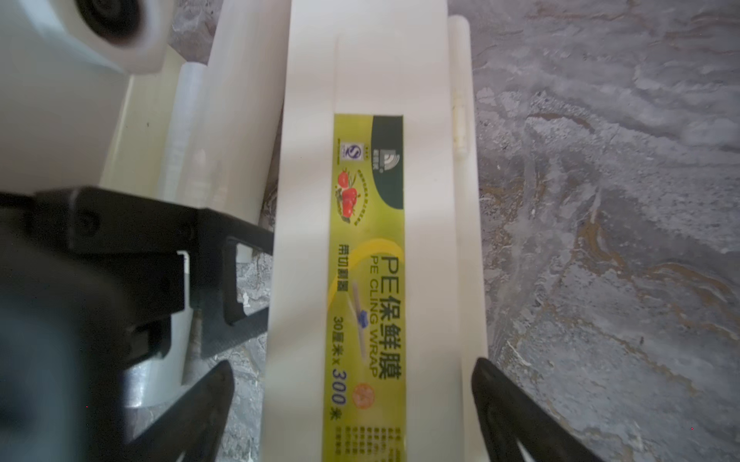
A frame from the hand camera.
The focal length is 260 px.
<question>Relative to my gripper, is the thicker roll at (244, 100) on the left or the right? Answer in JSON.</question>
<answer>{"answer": "left"}</answer>
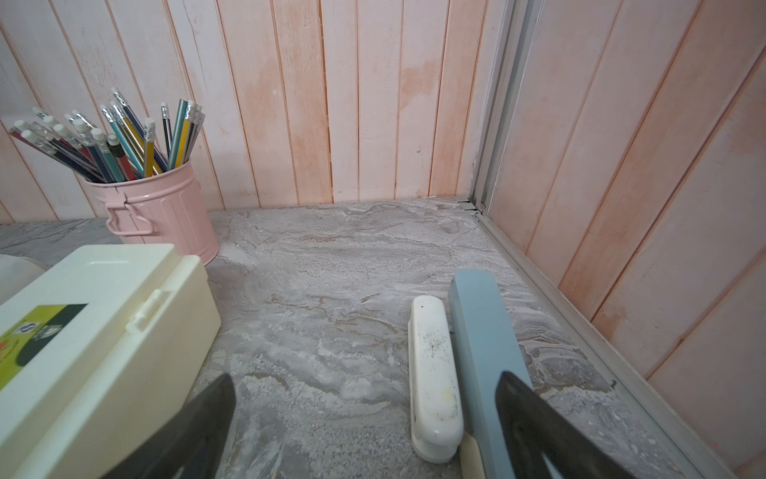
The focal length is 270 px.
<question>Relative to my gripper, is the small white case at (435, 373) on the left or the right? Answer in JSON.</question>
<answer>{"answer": "right"}</answer>
